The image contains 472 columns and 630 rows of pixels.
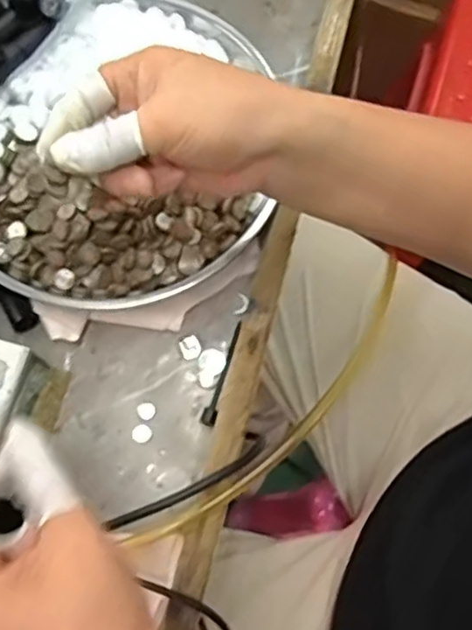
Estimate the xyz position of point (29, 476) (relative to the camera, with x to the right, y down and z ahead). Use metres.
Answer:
(-0.085, 0.066, 0.268)

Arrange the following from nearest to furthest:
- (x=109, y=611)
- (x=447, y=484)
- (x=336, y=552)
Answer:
(x=109, y=611)
(x=447, y=484)
(x=336, y=552)

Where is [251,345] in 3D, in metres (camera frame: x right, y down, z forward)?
(0.008, 0.019, 0.413)

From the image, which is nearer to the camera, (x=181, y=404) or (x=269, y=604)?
(x=181, y=404)

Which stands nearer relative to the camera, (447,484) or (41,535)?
(41,535)

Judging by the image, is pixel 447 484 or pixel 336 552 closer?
pixel 447 484

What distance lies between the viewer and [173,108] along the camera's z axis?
0.305 m

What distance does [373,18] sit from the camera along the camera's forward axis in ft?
3.031

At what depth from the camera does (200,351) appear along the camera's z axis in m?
0.433

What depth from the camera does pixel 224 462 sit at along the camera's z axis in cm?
38.9

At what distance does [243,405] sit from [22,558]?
18.1cm

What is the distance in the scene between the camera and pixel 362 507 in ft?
1.746

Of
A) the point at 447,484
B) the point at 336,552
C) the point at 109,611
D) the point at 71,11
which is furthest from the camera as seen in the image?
the point at 336,552

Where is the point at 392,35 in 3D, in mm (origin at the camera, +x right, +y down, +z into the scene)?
(205, -370, 932)

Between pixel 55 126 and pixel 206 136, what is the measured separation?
0.071m

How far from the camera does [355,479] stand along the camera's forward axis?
21.00 inches

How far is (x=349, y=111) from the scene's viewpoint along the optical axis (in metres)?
0.328

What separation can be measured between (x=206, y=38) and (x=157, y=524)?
1.065 ft

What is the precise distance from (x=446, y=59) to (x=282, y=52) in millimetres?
296

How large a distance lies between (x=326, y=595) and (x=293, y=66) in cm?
38.5

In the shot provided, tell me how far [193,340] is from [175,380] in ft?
0.093

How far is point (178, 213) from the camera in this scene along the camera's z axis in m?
0.419

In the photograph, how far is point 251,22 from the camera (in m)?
0.511
